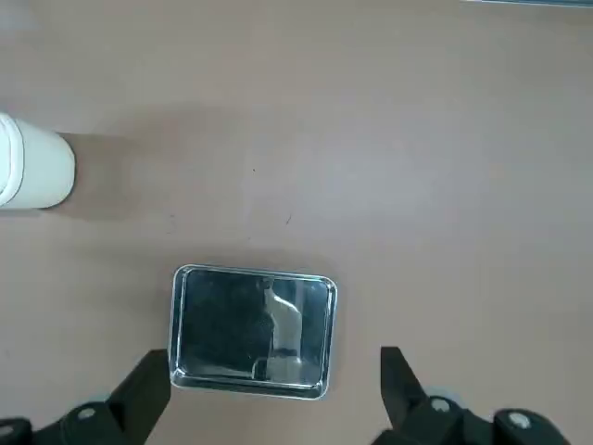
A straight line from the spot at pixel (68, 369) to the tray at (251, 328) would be 31.6 centimetres long.
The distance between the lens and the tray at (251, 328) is 58.6 centimetres.
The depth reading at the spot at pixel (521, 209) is 58.3 centimetres.
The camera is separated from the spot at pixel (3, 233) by 59.1 centimetres.
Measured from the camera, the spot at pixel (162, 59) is 58.2 centimetres away.
